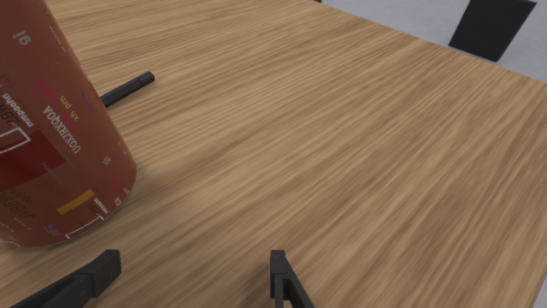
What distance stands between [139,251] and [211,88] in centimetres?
13.1

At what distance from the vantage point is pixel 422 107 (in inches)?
7.62

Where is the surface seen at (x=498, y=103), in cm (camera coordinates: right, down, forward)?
(16.7, -3.7, 19.7)

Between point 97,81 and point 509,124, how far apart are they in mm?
308

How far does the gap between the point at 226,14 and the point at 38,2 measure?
0.851 feet

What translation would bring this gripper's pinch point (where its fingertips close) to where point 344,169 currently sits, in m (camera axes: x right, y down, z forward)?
(0.073, -0.035, 0.044)

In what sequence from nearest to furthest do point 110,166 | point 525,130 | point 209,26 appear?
point 110,166 → point 525,130 → point 209,26

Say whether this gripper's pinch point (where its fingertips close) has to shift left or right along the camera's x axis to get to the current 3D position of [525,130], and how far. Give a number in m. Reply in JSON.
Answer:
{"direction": "right", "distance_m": 0.200}

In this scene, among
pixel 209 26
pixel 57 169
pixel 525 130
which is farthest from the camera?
pixel 209 26

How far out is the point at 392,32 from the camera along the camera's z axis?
281 millimetres

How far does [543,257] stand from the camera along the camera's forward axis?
0.119 m

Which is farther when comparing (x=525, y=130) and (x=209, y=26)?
(x=209, y=26)

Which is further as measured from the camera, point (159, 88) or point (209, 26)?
point (209, 26)

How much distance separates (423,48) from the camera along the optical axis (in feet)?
0.845

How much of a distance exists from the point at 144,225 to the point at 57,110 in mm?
63

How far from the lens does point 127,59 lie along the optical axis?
0.239 meters

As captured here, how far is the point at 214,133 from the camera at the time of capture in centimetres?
17.3

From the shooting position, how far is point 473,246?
0.401 ft

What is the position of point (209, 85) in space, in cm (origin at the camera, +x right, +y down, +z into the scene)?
(-5.1, -5.5, 21.2)

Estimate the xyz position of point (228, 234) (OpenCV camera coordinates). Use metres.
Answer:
(-0.021, 0.038, 0.125)

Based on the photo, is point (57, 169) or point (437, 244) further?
point (437, 244)

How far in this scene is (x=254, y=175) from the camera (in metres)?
0.150

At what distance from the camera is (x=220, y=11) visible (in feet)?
1.051

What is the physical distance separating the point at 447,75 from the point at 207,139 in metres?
0.204

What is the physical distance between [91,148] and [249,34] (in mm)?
213

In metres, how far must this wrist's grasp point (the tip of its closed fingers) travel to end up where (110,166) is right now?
0.058
